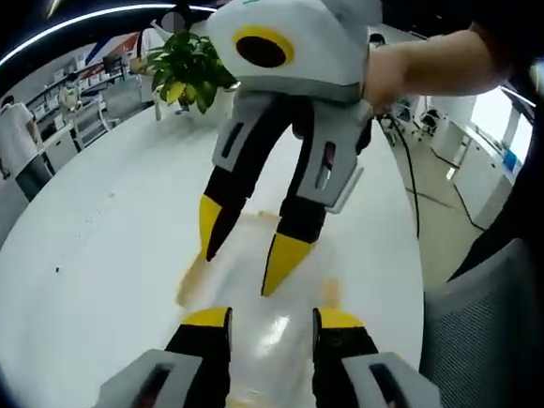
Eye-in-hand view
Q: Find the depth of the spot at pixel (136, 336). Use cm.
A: The spot at pixel (136, 336) sits about 15.3 cm away.
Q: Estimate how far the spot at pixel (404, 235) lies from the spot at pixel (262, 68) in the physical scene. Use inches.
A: It comes to 12.5 in.
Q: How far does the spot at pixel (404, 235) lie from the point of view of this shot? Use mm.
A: Maybe 275 mm.
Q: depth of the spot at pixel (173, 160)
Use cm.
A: It's 41.9 cm away.
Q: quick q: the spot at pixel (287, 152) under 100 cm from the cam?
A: yes
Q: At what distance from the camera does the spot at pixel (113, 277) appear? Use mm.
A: The camera is 205 mm from the spot at pixel (113, 277).
